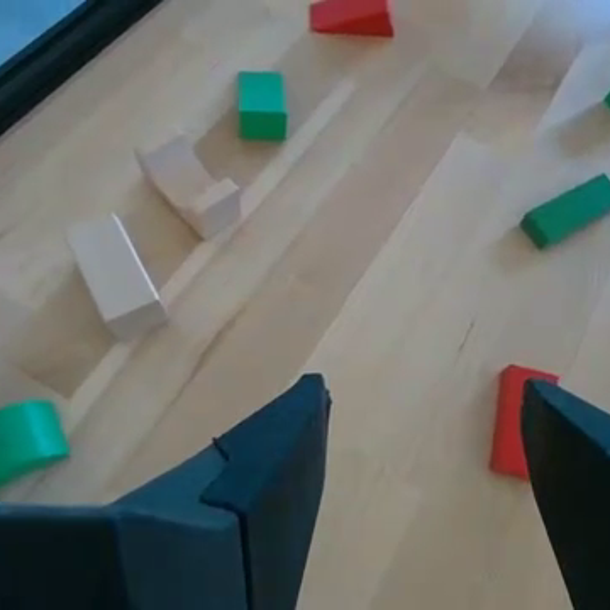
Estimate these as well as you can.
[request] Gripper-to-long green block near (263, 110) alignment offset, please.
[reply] 8.5 centimeters left, 5.6 centimeters up
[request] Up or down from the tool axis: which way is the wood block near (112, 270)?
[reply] down
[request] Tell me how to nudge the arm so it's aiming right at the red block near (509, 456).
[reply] 6.3 centimeters right, 12.5 centimeters down
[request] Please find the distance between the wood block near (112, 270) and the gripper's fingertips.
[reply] 23.8 centimeters
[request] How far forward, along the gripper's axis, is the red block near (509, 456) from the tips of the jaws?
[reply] 16.3 centimeters
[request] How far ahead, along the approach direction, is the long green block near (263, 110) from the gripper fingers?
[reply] 28.5 centimeters
